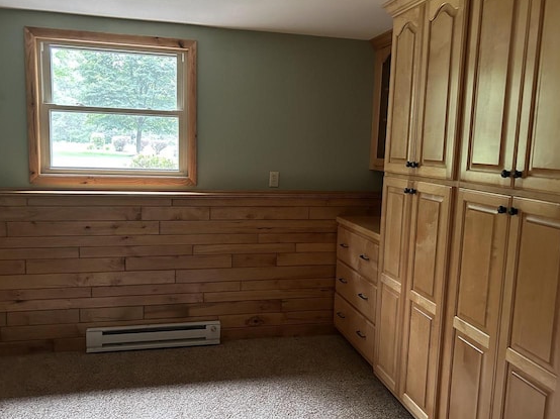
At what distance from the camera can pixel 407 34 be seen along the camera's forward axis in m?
2.31

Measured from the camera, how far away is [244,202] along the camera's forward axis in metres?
3.17

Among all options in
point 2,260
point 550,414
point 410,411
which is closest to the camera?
point 550,414

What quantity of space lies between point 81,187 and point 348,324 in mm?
2018

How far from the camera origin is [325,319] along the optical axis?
343 centimetres

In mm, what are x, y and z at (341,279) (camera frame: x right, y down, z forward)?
(437, 498, 3285)

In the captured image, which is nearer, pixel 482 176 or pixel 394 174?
pixel 482 176

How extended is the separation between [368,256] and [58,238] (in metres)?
1.97

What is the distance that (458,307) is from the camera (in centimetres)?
195

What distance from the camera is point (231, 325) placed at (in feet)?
10.7

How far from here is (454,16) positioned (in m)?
1.95

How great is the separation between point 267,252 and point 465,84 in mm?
1810

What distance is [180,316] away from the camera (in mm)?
3163

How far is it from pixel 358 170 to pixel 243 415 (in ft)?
6.23

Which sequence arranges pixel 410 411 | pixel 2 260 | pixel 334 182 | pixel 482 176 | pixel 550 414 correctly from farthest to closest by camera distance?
pixel 334 182 > pixel 2 260 > pixel 410 411 > pixel 482 176 > pixel 550 414

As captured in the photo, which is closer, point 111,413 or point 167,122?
point 111,413

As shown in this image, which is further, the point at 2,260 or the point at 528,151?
the point at 2,260

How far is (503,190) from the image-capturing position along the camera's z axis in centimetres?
168

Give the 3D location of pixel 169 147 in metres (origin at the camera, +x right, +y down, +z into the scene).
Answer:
(-0.77, -0.43, 3.15)

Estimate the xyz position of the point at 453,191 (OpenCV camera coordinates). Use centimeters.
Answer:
(74, -8, 196)

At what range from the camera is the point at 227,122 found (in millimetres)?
3163

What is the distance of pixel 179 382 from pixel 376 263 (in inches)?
53.4

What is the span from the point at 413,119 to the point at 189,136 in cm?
154
